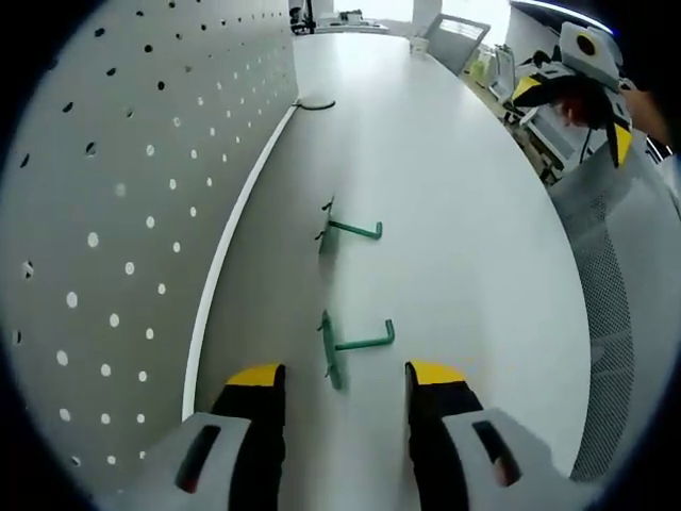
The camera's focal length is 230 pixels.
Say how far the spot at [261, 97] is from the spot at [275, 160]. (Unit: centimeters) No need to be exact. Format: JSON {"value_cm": 7}
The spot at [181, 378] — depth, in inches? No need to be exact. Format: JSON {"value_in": 4}
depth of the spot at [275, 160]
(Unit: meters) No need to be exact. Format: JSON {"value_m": 0.21}
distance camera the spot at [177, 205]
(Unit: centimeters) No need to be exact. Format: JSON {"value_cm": 10}
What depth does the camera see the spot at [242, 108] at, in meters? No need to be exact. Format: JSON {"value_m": 0.14}
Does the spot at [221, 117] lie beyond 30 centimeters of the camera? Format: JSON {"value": false}
